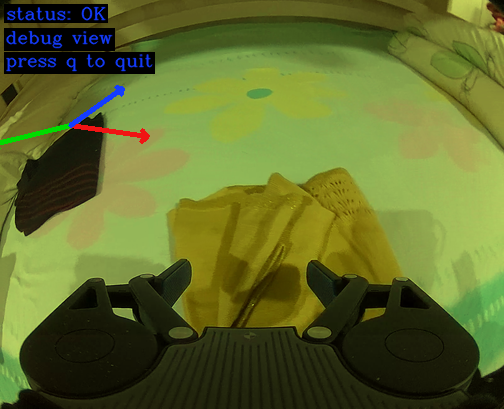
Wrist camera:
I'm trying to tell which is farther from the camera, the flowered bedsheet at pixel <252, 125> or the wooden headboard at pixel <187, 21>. wooden headboard
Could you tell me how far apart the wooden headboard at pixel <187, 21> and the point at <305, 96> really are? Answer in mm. 660
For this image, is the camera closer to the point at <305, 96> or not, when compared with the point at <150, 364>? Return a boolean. False
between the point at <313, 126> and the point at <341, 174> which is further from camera point at <313, 126>
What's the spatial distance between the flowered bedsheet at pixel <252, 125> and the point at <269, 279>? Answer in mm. 243
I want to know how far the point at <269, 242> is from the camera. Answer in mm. 192
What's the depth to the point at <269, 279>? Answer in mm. 182
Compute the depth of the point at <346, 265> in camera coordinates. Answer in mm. 191
